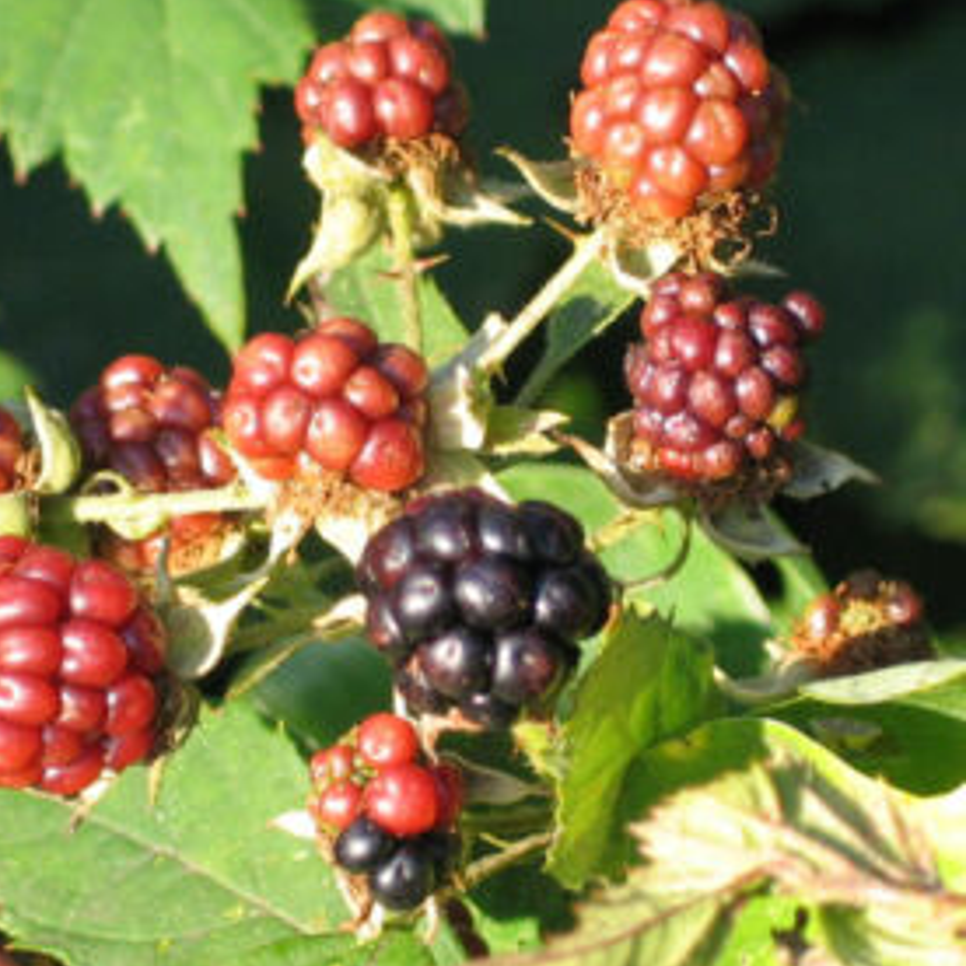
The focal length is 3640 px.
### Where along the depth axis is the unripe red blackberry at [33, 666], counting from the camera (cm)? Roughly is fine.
23 cm

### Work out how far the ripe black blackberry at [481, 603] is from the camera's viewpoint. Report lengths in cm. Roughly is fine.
23 cm

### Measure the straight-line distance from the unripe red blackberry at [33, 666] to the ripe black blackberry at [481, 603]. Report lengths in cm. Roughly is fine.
3 cm

